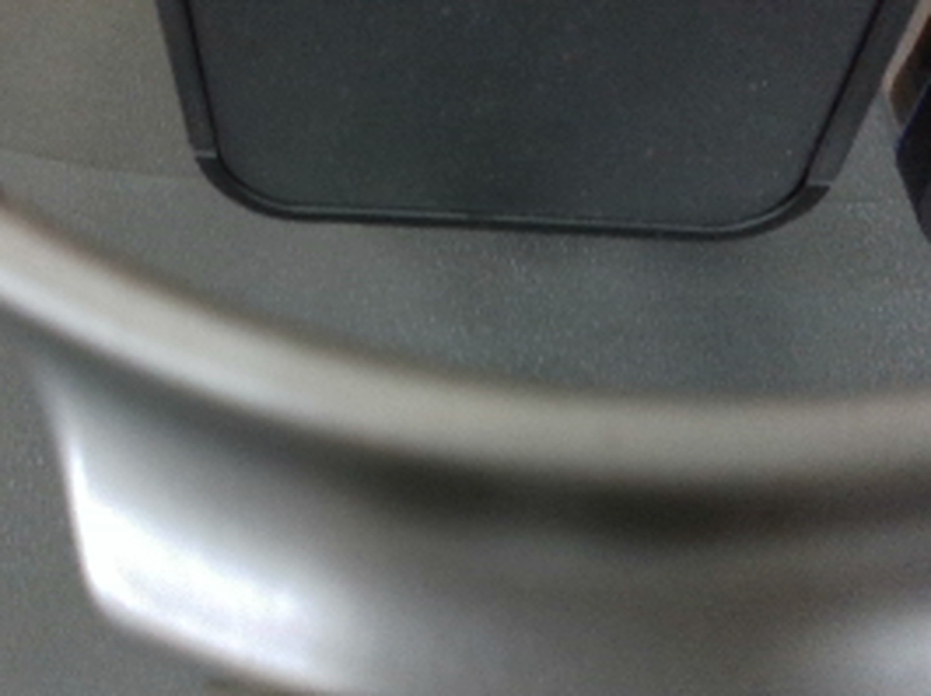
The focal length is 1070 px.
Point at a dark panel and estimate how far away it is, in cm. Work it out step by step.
Location: (512, 50)
Edges: (173, 64), (883, 64)
Span in pixels = 883 - 173 = 710 px
Actual span ≈ 11.8 cm
Distance from the camera = focal length * actual span / span in pixels = 1070 * 11.8 / 710 = 17.8 cm
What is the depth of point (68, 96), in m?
0.392
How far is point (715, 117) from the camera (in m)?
0.187
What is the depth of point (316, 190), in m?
0.211
